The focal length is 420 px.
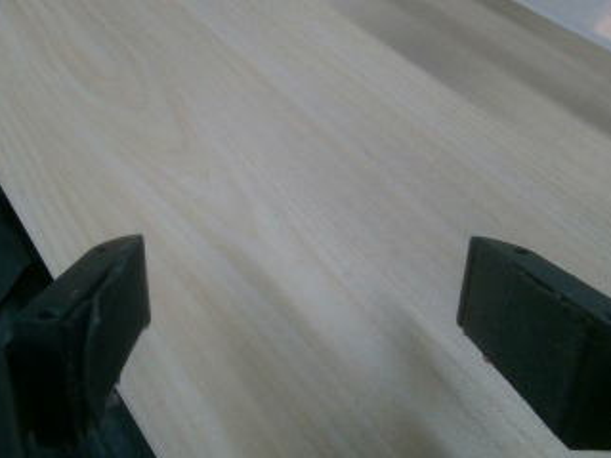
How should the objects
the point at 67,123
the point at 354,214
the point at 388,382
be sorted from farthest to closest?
the point at 67,123
the point at 354,214
the point at 388,382

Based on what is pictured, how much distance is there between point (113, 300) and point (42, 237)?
0.293 feet

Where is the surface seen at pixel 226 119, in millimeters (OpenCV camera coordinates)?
(-32, -44, 162)

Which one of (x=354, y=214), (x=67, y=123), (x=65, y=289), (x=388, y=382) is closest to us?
(x=65, y=289)

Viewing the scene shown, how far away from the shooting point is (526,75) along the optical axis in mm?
169

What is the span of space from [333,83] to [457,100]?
4.8 centimetres

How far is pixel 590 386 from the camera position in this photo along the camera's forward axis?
0.069 meters

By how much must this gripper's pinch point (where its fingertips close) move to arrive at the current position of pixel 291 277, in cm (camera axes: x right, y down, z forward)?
(-0.2, 0.9, 2.1)

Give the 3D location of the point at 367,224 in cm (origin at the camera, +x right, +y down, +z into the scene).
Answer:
(2.0, -0.2, 14.2)

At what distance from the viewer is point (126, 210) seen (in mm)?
145

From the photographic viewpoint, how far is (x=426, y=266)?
5.34 inches

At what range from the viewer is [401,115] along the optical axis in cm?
16.2

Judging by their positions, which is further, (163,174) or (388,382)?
(163,174)

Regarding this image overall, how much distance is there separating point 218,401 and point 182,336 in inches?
0.88

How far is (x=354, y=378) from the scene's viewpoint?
12.1cm

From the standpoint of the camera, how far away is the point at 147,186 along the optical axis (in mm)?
149

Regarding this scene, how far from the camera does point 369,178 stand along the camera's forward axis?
150 mm

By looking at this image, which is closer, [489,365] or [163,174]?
[489,365]

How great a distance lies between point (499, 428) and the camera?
115 mm

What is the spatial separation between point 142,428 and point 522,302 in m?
0.103

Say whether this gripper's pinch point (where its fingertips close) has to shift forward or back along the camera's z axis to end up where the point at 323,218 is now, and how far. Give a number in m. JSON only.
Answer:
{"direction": "forward", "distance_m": 0.030}

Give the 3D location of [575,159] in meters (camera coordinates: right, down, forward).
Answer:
(0.093, -0.024, 0.152)

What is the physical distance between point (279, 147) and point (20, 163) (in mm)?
105

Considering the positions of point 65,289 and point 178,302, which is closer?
point 65,289

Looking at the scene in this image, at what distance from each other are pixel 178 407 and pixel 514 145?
14.3cm

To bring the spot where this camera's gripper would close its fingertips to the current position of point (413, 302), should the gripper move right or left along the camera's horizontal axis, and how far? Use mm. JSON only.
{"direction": "right", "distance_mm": 35}

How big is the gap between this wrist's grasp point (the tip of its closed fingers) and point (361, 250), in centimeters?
3.2
